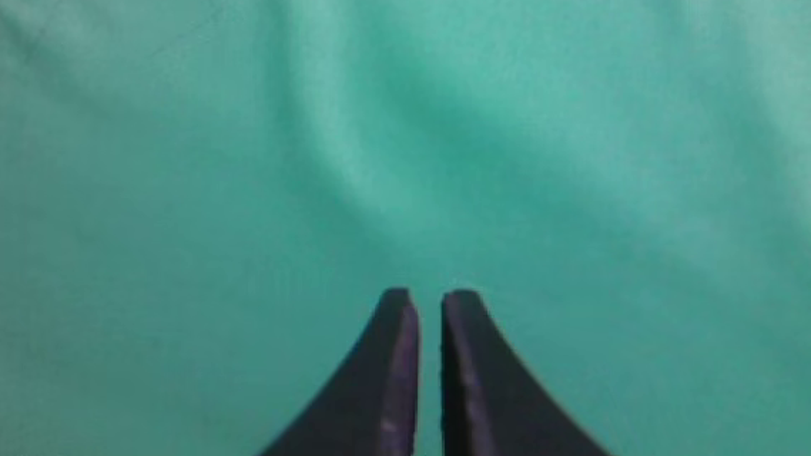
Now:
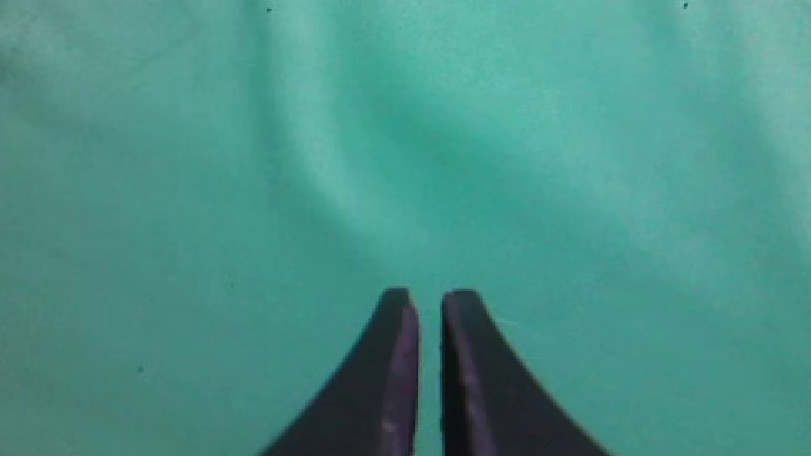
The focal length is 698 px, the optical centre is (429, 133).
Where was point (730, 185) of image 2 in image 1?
[734, 166]
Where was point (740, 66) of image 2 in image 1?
[744, 51]
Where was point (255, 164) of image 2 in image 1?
[272, 142]
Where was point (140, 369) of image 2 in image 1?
[157, 340]
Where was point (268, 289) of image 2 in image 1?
[283, 263]
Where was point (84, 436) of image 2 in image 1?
[101, 405]
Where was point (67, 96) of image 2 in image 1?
[92, 75]
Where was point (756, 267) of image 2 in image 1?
[758, 245]
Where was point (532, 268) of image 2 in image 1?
[540, 245]
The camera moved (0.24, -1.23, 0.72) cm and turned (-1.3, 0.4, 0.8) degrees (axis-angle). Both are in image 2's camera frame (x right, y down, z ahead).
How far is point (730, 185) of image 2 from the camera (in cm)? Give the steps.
Same point in image 1: (734, 166)
Lens distortion: small
Corrected for the turn = (734, 166) rotated by (1.3, -0.4, -0.8) degrees = (728, 146)
Shift in y = 146 - 185 = -39 px
Pixels from centre = 146 - 133 = 13 px
Depth = (focal length * move down - pixels from centre * move ahead) / shift = (698 * (-1.23) - 13 * 0.72) / (-39) = (-858.54 - 9.36) / (-39) = -867.9 / (-39) = 22.3 cm
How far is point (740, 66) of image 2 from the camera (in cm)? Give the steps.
Same point in image 1: (744, 51)
Lens distortion: small
Corrected for the turn = (744, 51) rotated by (1.3, -0.4, -0.8) degrees = (738, 31)
Shift in y = 31 - 66 = -35 px
Pixels from centre = 31 - 133 = -102 px
Depth = (focal length * move down - pixels from centre * move ahead) / shift = (698 * (-1.23) - (-102) * 0.72) / (-35) = (-858.54 - (-73.44)) / (-35) = -785.1 / (-35) = 22.4 cm
